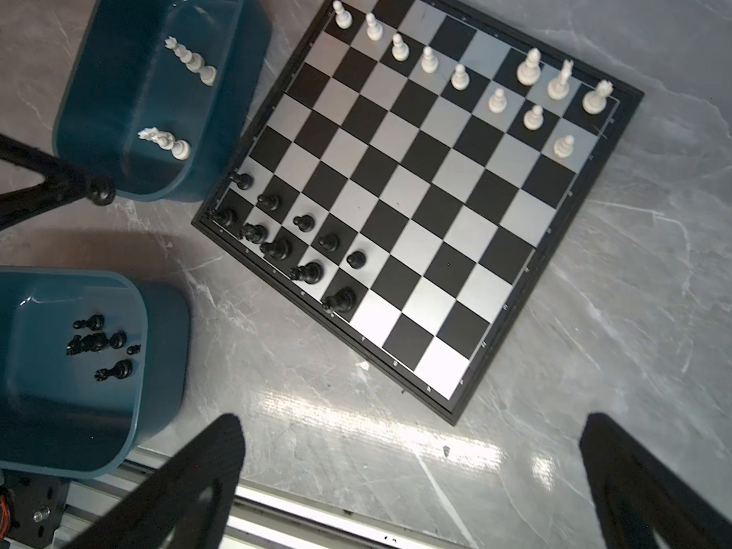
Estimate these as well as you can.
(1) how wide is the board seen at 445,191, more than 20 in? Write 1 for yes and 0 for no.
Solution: 0
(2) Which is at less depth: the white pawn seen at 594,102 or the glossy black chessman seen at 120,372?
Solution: Pretty sure it's the white pawn.
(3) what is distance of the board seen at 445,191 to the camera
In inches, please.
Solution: I'd estimate 12.7 in.
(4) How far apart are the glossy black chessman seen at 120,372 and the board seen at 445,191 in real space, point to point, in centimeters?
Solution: ~37.7 cm
